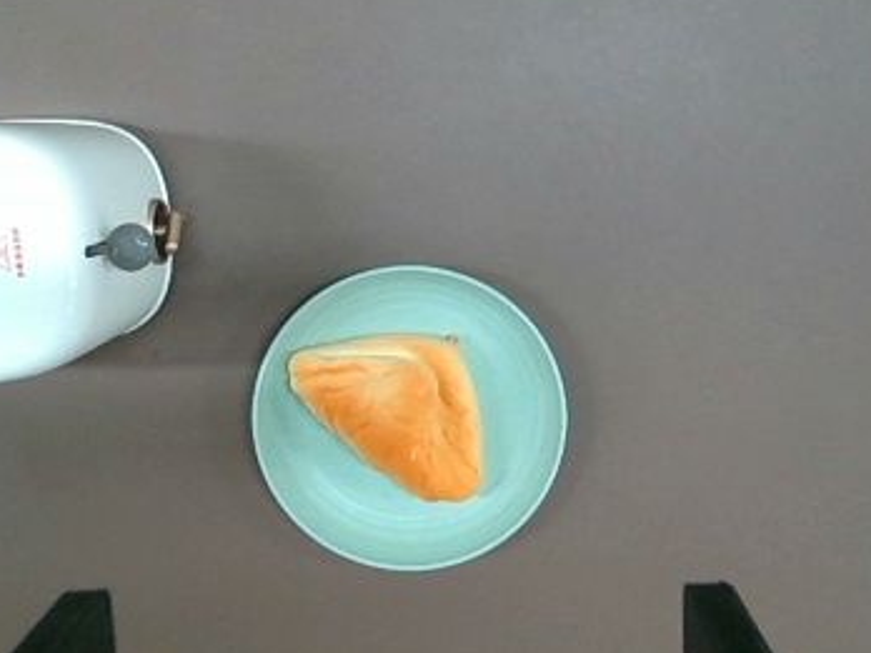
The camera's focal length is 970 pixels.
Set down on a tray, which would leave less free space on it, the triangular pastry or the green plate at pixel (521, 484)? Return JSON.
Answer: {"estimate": "the green plate"}
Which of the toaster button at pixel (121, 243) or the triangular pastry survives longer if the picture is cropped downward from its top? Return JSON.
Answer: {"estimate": "the triangular pastry"}
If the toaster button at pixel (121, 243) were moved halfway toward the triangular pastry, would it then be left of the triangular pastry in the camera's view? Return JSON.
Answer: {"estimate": "yes"}
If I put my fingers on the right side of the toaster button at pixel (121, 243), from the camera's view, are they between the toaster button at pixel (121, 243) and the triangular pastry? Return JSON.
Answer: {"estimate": "yes"}
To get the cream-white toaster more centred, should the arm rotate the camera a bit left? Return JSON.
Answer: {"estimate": "yes"}
